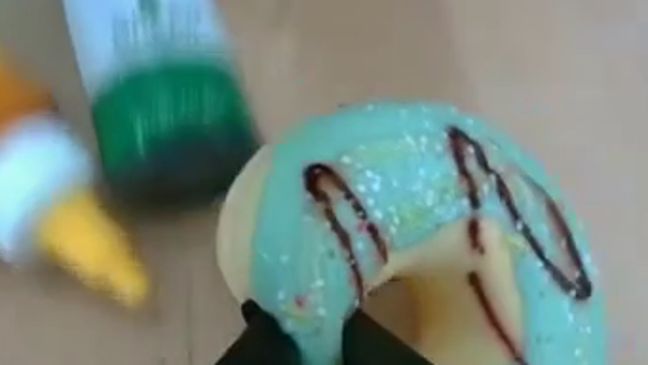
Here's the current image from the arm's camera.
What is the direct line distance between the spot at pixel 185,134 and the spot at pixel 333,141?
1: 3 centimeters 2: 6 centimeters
1
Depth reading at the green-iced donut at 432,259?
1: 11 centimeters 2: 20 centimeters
1
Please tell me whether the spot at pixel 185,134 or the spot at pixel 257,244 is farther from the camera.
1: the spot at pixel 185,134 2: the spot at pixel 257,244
1
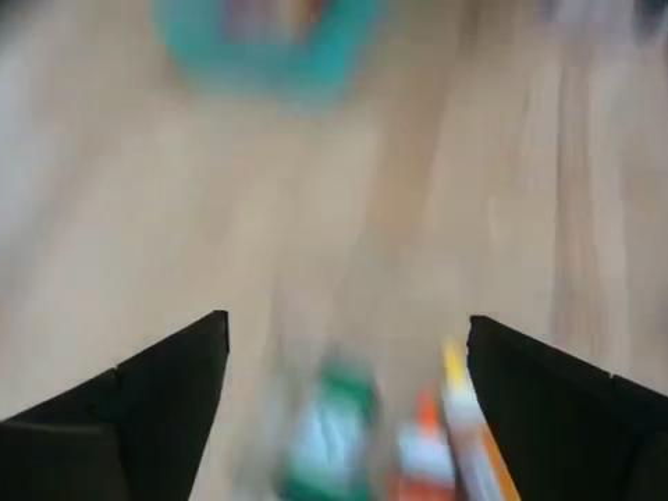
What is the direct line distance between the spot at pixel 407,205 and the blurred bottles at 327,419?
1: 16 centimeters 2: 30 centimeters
1
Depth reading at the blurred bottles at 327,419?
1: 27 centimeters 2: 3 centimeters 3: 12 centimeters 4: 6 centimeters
1
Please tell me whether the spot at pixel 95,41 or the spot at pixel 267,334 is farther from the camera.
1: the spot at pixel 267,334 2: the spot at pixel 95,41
2
